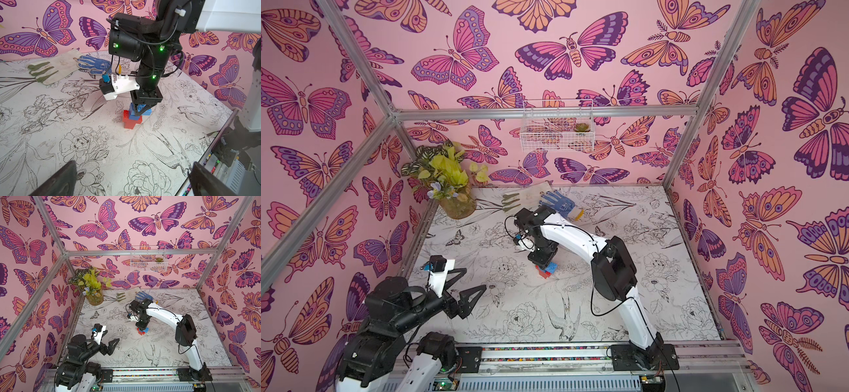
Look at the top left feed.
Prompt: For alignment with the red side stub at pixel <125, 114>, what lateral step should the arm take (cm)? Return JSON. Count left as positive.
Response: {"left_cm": 2.8}

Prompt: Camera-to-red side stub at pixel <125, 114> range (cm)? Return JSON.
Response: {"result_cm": 38.0}

